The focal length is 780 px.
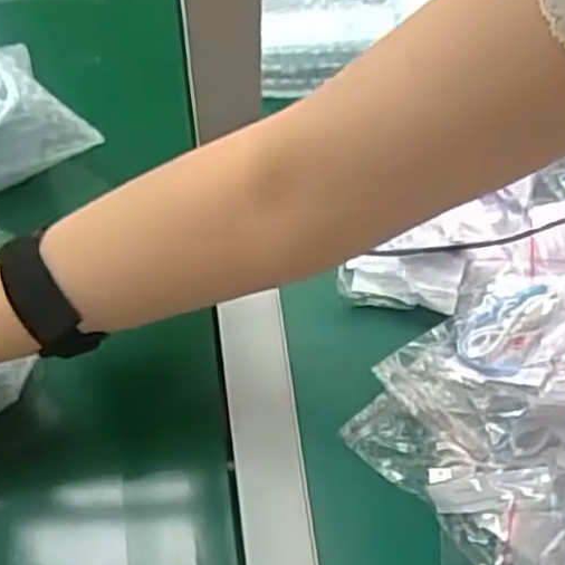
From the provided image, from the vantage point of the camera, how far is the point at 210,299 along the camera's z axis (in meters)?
0.374

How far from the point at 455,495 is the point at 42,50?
559 mm

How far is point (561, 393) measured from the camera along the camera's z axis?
44.5 cm

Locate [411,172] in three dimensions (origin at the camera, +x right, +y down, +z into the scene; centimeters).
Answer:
(4.4, -3.6, 28.6)

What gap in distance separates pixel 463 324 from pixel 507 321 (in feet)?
0.083

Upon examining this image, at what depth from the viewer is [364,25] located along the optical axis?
0.571m

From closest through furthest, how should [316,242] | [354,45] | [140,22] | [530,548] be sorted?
1. [316,242]
2. [530,548]
3. [354,45]
4. [140,22]

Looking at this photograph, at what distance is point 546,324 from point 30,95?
353 millimetres

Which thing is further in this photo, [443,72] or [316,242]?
[316,242]

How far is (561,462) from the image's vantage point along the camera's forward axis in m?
0.449

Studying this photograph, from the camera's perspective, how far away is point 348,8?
1.869ft

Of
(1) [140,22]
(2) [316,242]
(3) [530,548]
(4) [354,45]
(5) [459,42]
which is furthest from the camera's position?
(1) [140,22]

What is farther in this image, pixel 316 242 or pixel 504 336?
pixel 504 336

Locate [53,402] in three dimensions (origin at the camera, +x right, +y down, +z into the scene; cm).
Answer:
(-15.8, 8.4, 52.1)

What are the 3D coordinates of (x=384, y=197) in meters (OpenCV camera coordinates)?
(0.037, -0.029, 0.301)

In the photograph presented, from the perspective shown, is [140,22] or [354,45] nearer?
[354,45]

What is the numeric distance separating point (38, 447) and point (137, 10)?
0.417 m

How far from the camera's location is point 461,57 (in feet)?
0.847

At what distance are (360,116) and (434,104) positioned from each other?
29 millimetres

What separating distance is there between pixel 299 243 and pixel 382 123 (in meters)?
0.083

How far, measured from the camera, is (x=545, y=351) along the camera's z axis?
0.476 meters

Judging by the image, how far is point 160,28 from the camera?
756 mm

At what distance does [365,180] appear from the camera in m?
0.292
